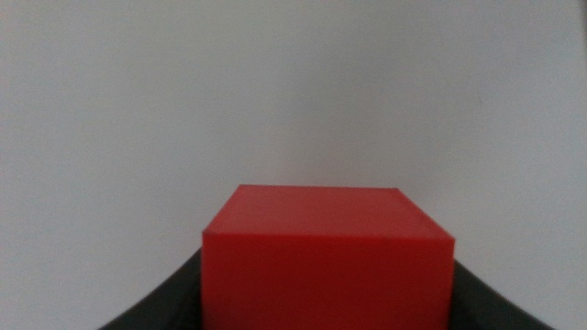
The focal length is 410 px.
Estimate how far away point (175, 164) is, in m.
0.17
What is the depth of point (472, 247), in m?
0.18
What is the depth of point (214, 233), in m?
0.09
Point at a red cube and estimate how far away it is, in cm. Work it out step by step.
Position in the image: (327, 257)
Endpoints: (201, 257), (453, 257)
Size in pixels = 453 - 201 = 252 px
Real size ≈ 5.5 cm
Distance = focal length * real size / size in pixels = 410 * 5.5 / 252 = 8.9 cm
